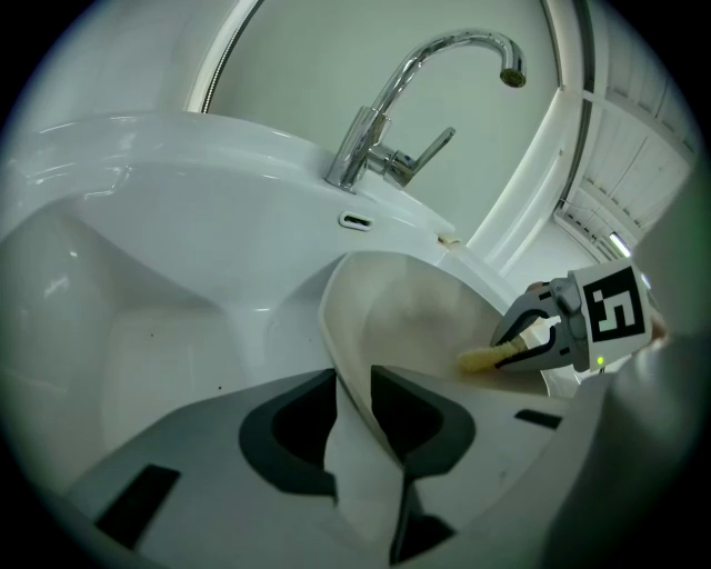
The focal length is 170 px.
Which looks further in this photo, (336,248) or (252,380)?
(336,248)

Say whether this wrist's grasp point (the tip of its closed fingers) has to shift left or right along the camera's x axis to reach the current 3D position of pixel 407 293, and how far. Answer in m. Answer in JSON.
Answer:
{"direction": "right", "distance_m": 0.084}

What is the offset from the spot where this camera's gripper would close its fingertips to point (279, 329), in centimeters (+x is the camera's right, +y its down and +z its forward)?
(-9.0, -0.5, 6.0)

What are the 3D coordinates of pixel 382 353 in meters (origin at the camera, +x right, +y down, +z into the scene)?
(0.036, 0.092, 0.211)

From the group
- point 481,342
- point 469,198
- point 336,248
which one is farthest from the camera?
point 469,198

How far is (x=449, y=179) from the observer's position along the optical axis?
1.854 ft

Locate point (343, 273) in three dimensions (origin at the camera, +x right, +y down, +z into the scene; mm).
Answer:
(-12, -11, 177)

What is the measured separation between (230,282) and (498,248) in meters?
1.557

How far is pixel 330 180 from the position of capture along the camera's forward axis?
19.7 centimetres

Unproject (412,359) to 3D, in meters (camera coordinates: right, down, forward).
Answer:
(0.082, 0.107, 0.221)

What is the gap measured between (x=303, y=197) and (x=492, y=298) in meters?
0.395

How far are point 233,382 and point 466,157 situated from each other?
0.936m

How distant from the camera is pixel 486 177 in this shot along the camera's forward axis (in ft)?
2.251

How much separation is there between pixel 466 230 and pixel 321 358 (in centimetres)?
117.3

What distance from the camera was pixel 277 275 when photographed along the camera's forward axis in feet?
0.548

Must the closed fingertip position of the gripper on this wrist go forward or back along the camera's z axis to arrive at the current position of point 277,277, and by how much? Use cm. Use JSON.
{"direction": "forward", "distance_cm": 5.8}

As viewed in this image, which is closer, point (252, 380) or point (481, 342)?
point (252, 380)

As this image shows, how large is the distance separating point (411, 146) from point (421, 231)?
0.339 m

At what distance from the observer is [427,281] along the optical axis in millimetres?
287

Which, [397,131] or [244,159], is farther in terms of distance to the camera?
[397,131]

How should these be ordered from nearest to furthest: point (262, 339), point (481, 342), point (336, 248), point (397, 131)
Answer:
point (262, 339) < point (336, 248) < point (481, 342) < point (397, 131)

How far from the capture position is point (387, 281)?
269 mm

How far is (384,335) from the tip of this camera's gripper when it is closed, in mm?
134

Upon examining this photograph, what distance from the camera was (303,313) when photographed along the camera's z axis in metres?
0.198

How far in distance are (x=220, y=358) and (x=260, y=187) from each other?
0.152 meters

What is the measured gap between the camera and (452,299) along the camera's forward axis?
28.0 cm

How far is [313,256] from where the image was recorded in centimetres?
18.3
